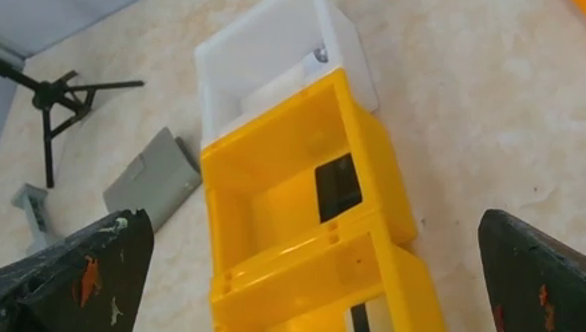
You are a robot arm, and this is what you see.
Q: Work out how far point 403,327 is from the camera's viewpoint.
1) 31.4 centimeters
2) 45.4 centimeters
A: 1
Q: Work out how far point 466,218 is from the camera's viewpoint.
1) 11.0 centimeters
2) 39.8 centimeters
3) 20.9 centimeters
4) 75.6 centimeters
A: 2
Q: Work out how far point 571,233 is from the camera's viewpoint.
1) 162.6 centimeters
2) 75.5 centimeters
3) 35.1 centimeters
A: 3
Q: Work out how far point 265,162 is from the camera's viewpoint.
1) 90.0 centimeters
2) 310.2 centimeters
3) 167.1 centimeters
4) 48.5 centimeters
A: 4
